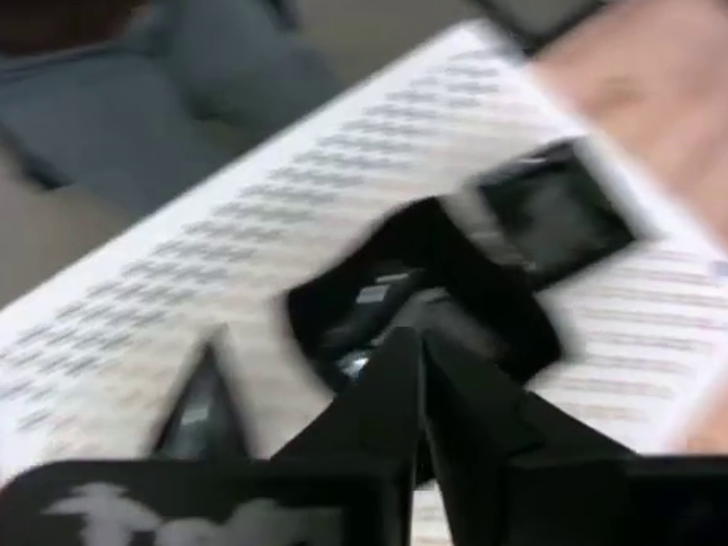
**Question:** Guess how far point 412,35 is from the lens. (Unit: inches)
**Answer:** It's 60.9 in away.

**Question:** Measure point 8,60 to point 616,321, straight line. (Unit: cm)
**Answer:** roughly 85.5 cm

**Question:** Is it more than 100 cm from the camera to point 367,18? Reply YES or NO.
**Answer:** YES

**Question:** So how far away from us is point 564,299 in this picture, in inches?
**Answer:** Point 564,299 sits about 9.5 in away.

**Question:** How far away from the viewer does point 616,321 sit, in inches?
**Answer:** It's about 9.4 in away.

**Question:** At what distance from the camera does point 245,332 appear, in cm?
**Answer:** It's 22.7 cm away.

